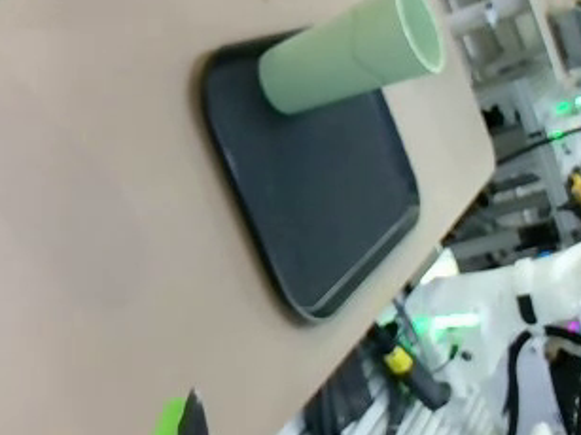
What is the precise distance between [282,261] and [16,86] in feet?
0.928

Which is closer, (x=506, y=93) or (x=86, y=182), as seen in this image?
(x=86, y=182)

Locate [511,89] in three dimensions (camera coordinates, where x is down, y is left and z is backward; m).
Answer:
(-0.489, -0.854, -2.539)

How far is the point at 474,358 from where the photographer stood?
110.1cm

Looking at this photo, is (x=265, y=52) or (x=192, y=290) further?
(x=265, y=52)

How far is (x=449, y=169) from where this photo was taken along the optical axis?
0.994 metres

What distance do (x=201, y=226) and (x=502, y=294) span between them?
68.4cm

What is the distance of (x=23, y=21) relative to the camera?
0.430 metres

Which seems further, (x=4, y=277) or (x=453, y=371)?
(x=453, y=371)

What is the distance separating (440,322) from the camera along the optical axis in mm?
1095

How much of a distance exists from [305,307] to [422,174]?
36.5 cm

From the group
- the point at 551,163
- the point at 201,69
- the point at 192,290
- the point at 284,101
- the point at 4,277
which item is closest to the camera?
the point at 4,277

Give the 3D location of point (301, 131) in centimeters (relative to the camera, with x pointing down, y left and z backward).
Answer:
(-8.5, -1.1, -68.2)

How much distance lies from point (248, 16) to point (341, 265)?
0.263 m

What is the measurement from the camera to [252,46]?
626 mm

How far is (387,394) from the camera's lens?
977 millimetres

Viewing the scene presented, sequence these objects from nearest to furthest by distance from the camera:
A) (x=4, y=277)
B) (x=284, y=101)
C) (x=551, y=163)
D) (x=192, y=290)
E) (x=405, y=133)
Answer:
(x=4, y=277) → (x=192, y=290) → (x=284, y=101) → (x=405, y=133) → (x=551, y=163)

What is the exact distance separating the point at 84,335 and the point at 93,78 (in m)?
0.182

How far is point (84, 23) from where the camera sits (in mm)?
477

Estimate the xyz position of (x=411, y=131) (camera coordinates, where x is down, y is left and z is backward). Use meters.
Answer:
(-0.115, -0.163, -0.914)

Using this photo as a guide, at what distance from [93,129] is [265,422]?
26.2cm

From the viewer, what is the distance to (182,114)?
546 mm

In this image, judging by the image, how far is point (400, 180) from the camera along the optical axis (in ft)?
2.751
